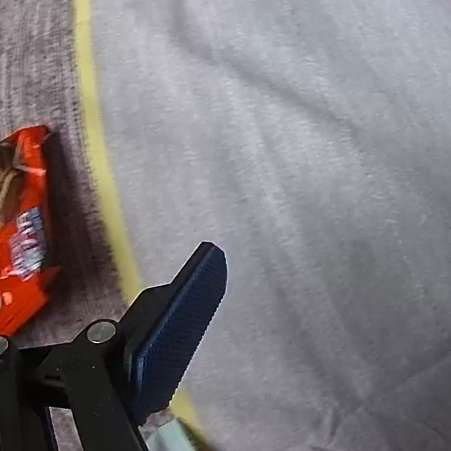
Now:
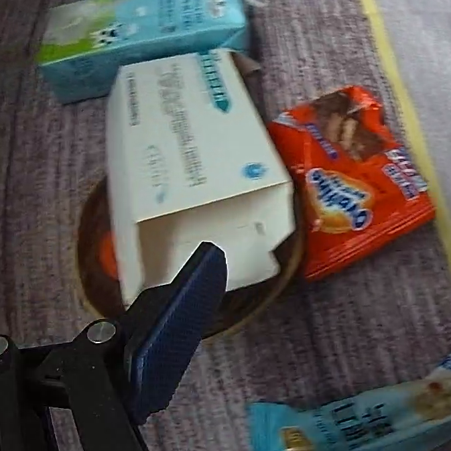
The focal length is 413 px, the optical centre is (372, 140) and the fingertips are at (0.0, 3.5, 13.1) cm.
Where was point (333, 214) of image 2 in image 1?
out of view
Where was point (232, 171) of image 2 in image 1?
out of view
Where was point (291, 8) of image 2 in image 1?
[4, 39]
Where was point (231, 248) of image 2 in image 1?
out of view
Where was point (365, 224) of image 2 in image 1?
out of view
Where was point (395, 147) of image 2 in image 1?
[29, 207]
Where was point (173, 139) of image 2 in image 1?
out of view
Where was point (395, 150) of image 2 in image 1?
[26, 213]
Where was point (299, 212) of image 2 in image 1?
out of view
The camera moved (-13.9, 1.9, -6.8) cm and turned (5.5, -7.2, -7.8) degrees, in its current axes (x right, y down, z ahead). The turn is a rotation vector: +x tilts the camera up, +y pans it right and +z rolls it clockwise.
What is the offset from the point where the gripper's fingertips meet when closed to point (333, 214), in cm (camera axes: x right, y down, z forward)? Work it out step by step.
In image 1: out of view, so can't triangulate
Depth ≈ 17.7 cm
Right of the camera = (x - centre x) × depth / focal length = (333 - 372) × 17.7 / 413 = -1.7 cm
Down from the camera = (y - centre y) × depth / focal length = (214 - 140) × 17.7 / 413 = 3.2 cm
Offset = (right, down, depth) - fingertips = (-1.7, 3.2, 17.7) - (0.0, 3.5, 13.1) = (-1.7, -0.3, 4.6) cm
Between the fingers? no
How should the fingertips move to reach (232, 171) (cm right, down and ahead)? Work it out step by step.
In image 1: out of view, so can't triangulate
Depth ≈ 15.2 cm
Right of the camera ≈ -5.4 cm
Down from the camera ≈ 1.2 cm
Offset = (right, down, depth) - fingertips = (-5.4, 1.2, 15.2) - (0.0, 3.5, 13.1) = (-5.4, -2.3, 2.1) cm
Between the fingers? no
